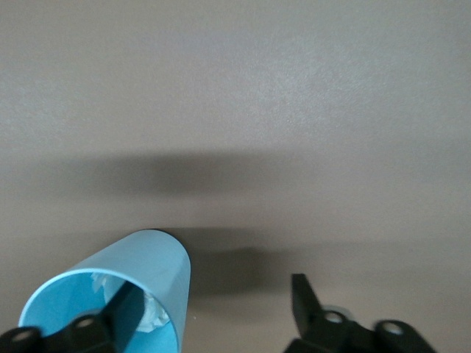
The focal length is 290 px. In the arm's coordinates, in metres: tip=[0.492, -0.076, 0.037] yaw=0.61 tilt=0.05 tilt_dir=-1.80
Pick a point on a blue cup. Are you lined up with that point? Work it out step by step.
Blue cup: pixel (149, 259)
Spot straight below the gripper: (223, 252)
Error right in the image ≈ -0.038 m
Error up in the image ≈ 0.016 m (measured in the arm's xy plane; from this camera angle, the point appears below the landing spot)
Image right, in the arm's axes = (cos(yaw), sin(yaw)) = (cos(0.61), sin(0.61)) = (0.820, 0.573)
Image up, in the arm's axes = (-sin(yaw), cos(yaw)) = (-0.573, 0.820)
Move = error right × image right + error up × image up = -0.038 × (0.820, 0.573) + 0.016 × (-0.573, 0.820) = (-0.040, -0.009) m
Goal = tip + move = (0.492, -0.076) + (-0.040, -0.009) = (0.452, -0.085) m
Distance to move = √((-0.040)² + (-0.009)²) = 0.041 m
Lined up (within 0.02 m)? 0.041 ≥ 0.02, so no
